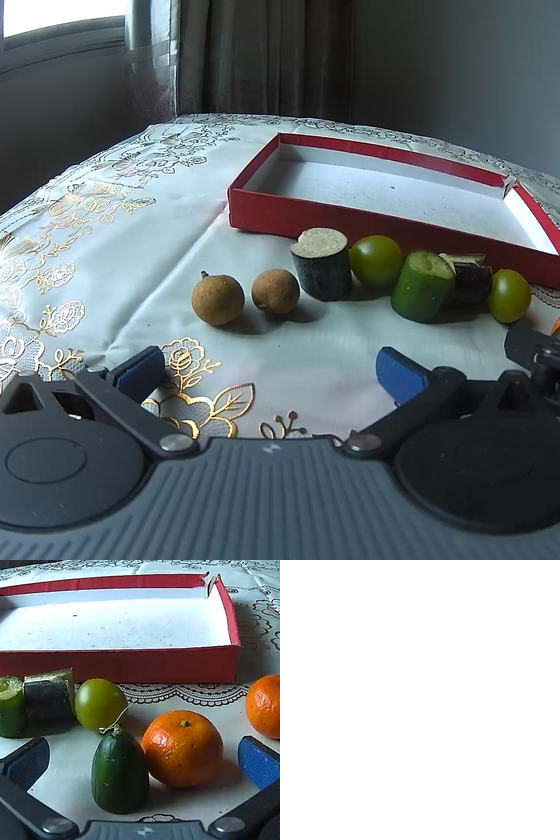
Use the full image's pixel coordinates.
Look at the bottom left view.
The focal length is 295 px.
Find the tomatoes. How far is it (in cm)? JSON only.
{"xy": [101, 704], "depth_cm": 18.1}
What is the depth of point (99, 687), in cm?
18.7
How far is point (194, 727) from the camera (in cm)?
14.7
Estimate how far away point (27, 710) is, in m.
0.189
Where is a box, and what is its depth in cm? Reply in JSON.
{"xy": [84, 665], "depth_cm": 22.3}
